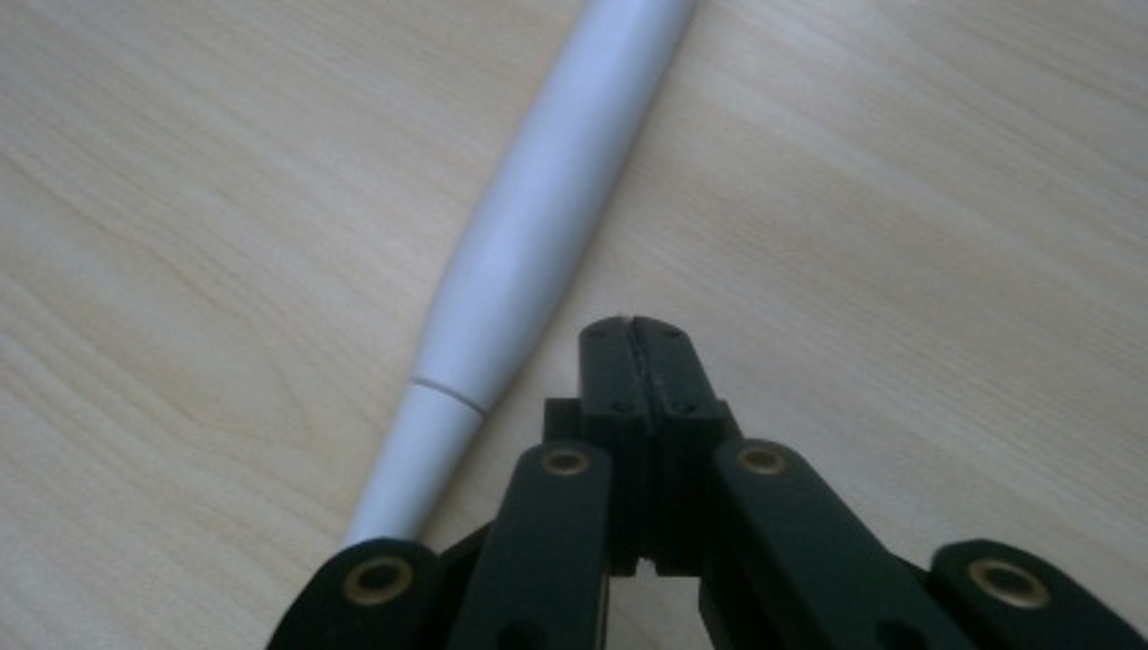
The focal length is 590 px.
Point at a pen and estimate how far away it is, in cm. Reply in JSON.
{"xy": [542, 231], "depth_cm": 12.9}
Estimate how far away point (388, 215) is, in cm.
14.5
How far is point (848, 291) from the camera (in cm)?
14.4
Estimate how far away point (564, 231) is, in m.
0.132
